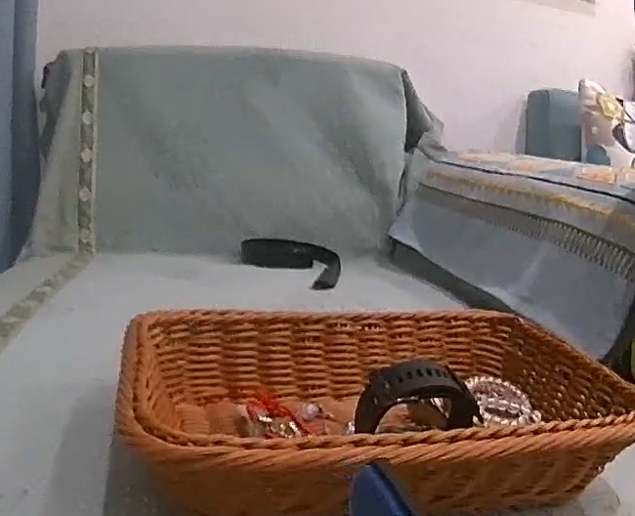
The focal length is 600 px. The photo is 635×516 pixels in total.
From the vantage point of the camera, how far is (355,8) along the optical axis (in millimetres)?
1404

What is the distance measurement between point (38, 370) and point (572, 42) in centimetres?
164.5

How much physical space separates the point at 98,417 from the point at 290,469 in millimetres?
194

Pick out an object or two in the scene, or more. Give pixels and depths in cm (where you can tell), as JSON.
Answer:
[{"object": "clear bead bracelet", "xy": [503, 405]}, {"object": "wicker basket", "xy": [342, 478]}, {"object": "black watch", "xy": [415, 395], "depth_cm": 27.2}, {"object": "black strap", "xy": [288, 255], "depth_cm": 110.8}]

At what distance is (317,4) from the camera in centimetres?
138.2

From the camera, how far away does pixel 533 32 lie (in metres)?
1.518

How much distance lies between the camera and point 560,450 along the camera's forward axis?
25.5 centimetres

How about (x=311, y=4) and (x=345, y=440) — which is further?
(x=311, y=4)

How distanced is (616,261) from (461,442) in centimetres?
46.5

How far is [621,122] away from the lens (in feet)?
4.230

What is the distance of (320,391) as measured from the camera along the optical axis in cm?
40.1

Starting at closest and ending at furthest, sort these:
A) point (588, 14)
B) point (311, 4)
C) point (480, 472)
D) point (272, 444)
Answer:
point (272, 444), point (480, 472), point (311, 4), point (588, 14)

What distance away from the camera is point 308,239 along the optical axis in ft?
3.991

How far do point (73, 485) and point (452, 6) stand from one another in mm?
1496

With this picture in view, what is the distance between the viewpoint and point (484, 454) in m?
0.243

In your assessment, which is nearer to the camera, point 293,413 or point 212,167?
point 293,413

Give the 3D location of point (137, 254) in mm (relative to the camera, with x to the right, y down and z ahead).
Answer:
(-345, -8, 1119)

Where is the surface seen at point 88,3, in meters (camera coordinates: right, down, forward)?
(-0.504, -0.618, 1.263)
